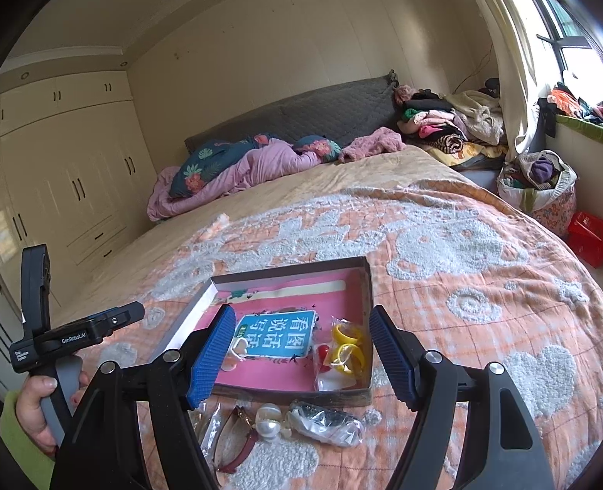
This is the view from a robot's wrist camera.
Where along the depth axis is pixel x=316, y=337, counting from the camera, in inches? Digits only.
11.4

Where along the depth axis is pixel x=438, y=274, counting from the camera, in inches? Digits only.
12.5

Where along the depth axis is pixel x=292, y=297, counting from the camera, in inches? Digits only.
15.0

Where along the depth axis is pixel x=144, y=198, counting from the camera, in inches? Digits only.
92.6

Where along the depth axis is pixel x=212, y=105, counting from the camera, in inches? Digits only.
81.7

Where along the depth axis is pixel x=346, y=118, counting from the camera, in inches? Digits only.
69.8

